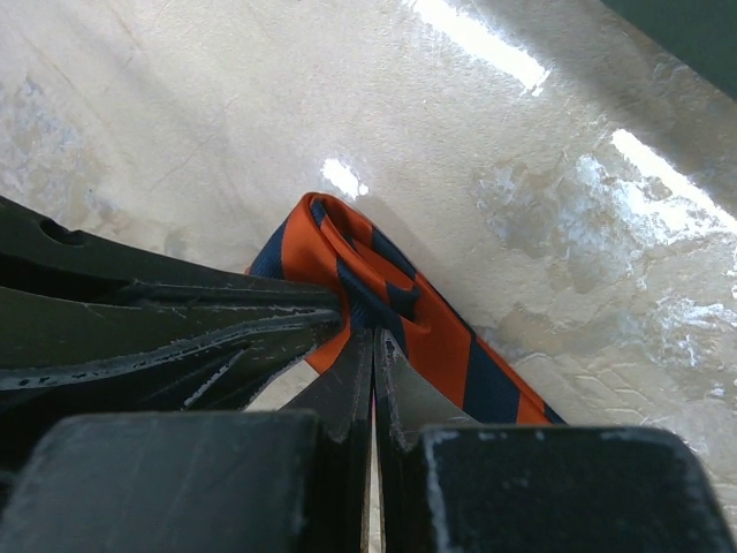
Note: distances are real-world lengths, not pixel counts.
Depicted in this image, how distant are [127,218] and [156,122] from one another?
5.4 centimetres

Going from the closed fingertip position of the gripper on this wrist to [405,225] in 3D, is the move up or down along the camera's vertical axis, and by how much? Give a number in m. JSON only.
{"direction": "up", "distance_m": 0.040}

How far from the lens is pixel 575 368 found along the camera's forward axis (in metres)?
0.158

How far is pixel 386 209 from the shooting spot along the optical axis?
17.7 cm

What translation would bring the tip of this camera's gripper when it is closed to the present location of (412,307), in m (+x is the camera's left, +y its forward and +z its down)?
(-0.013, 0.007, -0.010)

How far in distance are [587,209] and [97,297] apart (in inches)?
5.66

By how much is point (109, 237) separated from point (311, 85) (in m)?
0.147

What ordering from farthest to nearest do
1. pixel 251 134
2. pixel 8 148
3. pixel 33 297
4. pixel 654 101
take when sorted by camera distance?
pixel 8 148, pixel 251 134, pixel 654 101, pixel 33 297

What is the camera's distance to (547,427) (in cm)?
3.4

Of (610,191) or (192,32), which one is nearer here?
(610,191)

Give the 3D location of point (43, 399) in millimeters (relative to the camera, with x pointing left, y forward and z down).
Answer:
(56, 74, 19)

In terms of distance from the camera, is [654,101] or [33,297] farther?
[654,101]

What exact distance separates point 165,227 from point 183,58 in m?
0.081

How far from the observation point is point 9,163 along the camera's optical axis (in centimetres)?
27.4

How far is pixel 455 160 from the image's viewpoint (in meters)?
0.164

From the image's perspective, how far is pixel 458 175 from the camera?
0.538 ft

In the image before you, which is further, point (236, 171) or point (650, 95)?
point (236, 171)

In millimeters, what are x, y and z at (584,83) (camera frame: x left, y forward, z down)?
(-66, 143, -64)

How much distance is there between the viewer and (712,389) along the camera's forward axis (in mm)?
141

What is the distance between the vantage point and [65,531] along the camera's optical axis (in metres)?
0.029

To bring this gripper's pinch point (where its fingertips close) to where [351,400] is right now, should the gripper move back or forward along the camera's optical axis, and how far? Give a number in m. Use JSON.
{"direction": "back", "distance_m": 0.062}

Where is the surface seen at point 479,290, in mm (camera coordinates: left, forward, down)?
(-38, 167, 3)

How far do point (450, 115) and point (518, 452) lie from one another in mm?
149

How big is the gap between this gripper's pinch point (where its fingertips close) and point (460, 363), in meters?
0.033

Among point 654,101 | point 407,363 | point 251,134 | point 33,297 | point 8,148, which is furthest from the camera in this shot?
point 8,148

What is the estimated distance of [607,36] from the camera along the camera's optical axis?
139 millimetres

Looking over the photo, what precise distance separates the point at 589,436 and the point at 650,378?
13.9 cm
